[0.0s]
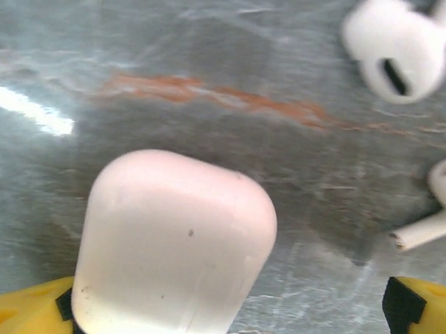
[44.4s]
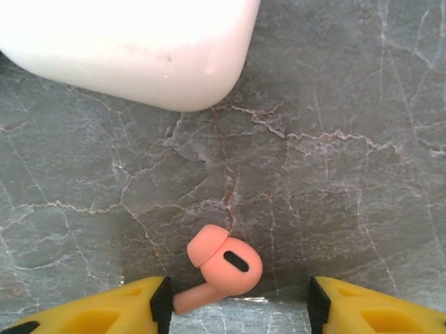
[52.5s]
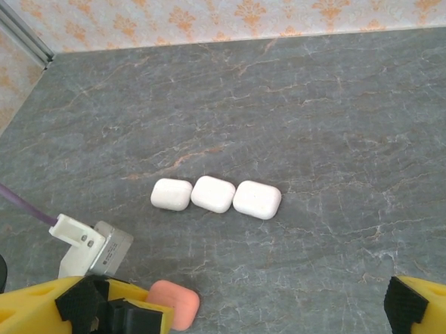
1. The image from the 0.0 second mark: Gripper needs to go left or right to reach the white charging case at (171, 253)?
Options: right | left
left
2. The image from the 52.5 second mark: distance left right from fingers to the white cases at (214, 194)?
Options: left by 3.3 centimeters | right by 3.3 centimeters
left by 3.3 centimeters
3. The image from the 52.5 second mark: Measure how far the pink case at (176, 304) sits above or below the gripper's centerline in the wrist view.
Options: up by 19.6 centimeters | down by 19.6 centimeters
down by 19.6 centimeters
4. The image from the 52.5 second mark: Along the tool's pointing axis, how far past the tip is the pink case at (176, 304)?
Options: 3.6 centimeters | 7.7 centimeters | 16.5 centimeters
16.5 centimeters
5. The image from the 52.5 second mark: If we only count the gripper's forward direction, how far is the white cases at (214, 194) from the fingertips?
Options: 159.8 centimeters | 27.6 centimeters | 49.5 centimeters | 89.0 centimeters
27.6 centimeters
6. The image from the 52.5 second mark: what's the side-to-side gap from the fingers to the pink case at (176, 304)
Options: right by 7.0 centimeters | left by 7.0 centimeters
left by 7.0 centimeters
